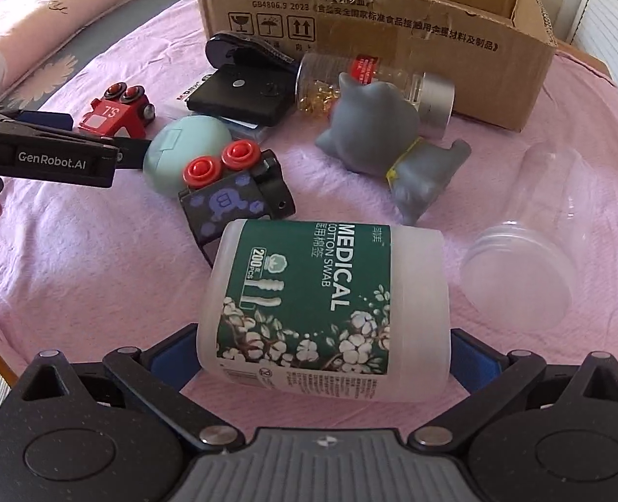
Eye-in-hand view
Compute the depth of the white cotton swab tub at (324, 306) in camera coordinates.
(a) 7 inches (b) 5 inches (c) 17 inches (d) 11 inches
b
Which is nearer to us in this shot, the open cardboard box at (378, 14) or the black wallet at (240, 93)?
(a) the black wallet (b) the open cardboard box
b
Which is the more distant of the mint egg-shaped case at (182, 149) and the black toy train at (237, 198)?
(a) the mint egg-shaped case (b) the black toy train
a
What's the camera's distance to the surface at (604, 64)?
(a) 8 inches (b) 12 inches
b
